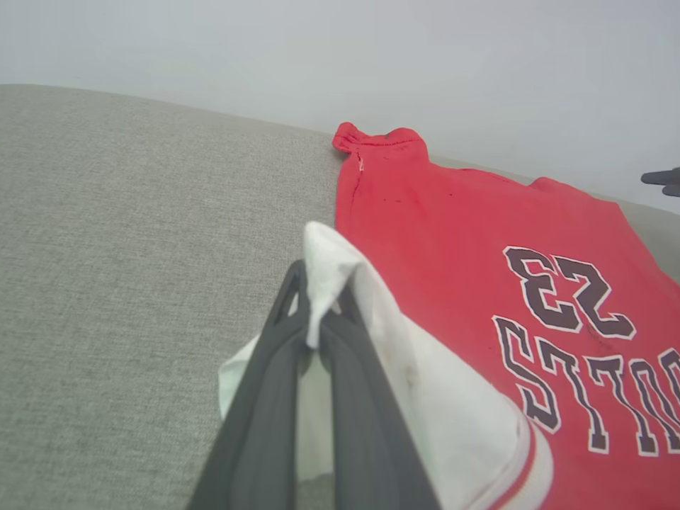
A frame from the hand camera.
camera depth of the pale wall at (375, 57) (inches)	20.6
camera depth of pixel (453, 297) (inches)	9.4
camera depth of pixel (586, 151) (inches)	25.6
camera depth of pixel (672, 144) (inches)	25.6
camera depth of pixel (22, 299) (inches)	6.5
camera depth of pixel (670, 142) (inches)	25.5
